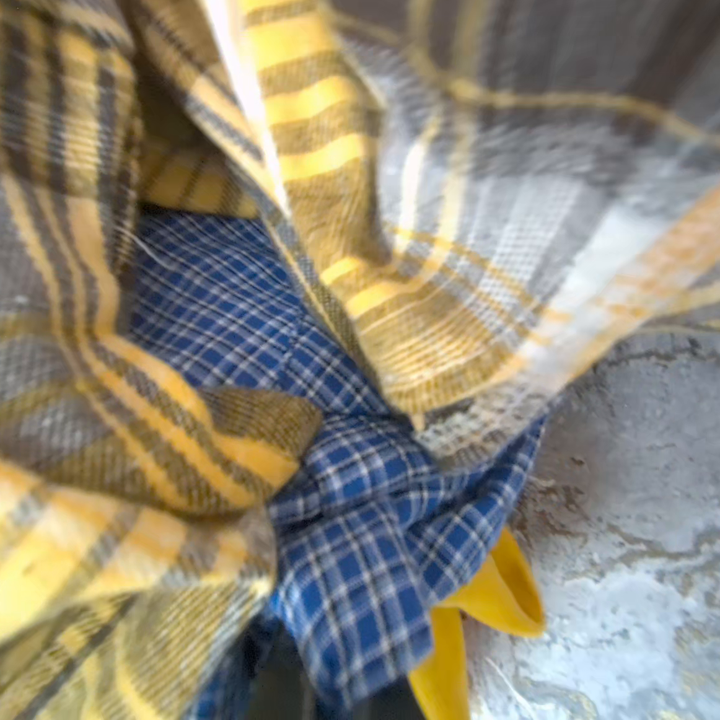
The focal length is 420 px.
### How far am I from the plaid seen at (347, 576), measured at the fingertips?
Estimated at 3.3 cm.

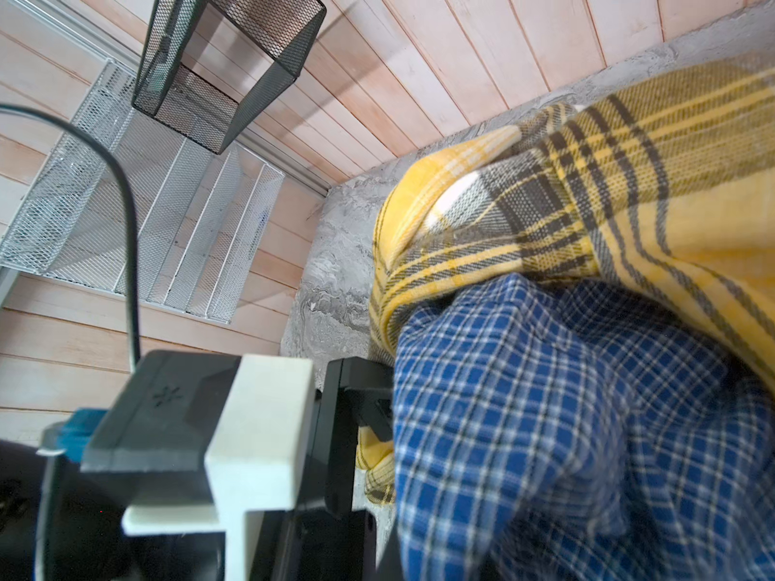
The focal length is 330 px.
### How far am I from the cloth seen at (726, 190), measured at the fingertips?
Estimated at 11.0 cm.

